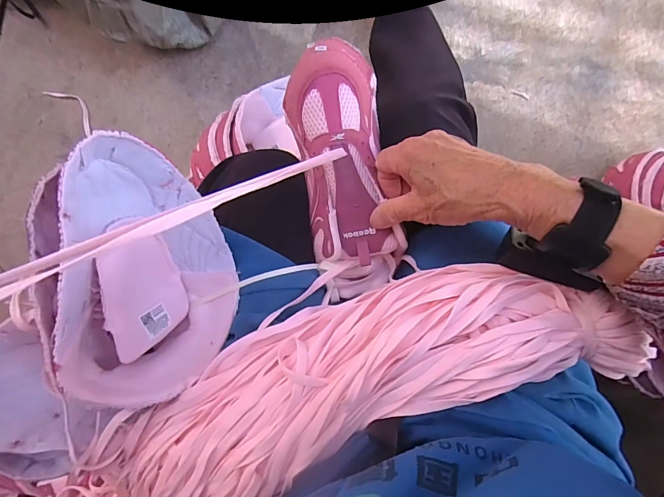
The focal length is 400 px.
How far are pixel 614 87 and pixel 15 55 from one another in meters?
1.120

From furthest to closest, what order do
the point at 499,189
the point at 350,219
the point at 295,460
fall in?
the point at 350,219, the point at 295,460, the point at 499,189

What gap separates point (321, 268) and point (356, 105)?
0.513 ft

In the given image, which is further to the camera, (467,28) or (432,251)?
(467,28)

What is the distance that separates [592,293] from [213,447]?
0.314m

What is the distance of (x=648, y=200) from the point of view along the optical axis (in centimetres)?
62.5

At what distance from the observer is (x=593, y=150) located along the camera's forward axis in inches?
28.54

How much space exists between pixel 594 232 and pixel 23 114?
93.8cm

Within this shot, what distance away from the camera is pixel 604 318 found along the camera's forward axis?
295 millimetres

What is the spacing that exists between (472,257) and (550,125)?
0.522 meters

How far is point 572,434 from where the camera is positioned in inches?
12.90

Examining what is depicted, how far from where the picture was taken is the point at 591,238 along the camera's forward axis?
24.4 cm

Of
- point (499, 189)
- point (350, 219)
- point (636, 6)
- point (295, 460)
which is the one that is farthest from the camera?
point (636, 6)

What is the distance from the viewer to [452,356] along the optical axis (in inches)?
11.45

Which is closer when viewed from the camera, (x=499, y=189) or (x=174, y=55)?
(x=499, y=189)

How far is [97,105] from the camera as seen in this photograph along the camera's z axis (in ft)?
2.460

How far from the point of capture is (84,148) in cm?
26.4

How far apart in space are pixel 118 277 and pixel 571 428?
396mm

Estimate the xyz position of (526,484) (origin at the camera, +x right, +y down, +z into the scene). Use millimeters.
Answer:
(105, 128, 215)

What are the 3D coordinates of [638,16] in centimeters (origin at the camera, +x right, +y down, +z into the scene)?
(56.0, -42.3, 72.2)

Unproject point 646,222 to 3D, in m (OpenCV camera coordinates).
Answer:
(0.187, -0.016, 0.236)

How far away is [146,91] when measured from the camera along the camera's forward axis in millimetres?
747
